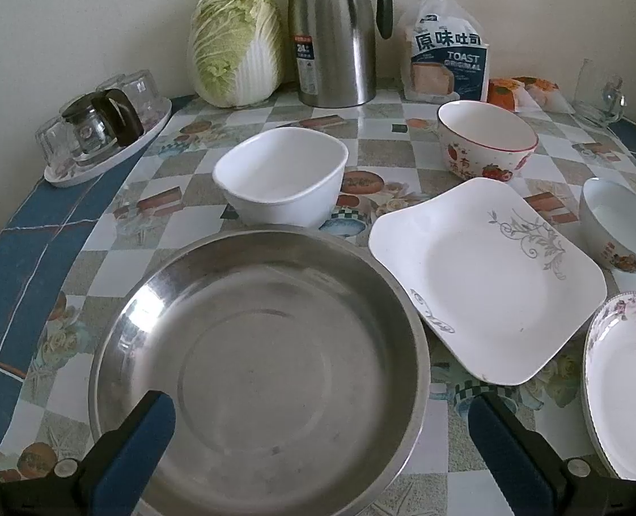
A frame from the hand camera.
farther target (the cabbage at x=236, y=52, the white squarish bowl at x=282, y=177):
the cabbage
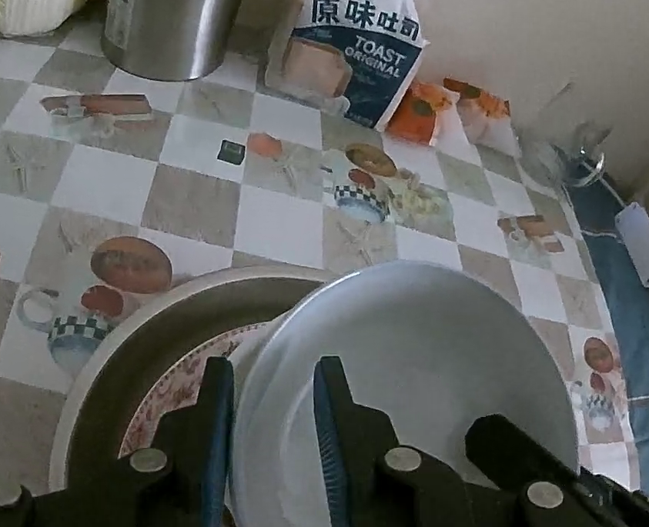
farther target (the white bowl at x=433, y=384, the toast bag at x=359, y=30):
the toast bag
